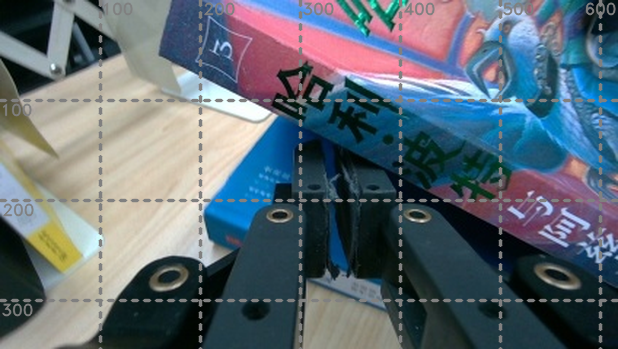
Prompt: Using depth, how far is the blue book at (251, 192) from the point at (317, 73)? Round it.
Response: 11 cm

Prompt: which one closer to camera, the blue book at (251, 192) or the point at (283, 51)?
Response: the point at (283, 51)

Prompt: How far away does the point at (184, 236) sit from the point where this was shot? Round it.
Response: 21 cm

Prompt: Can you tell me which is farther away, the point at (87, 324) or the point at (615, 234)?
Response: the point at (87, 324)

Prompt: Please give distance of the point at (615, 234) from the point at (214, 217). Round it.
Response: 17 cm

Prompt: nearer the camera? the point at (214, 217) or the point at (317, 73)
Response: the point at (317, 73)

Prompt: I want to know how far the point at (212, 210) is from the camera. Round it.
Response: 18 cm

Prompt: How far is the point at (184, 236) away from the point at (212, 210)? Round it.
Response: 4 cm

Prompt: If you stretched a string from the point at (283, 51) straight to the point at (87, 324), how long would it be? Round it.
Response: 18 cm

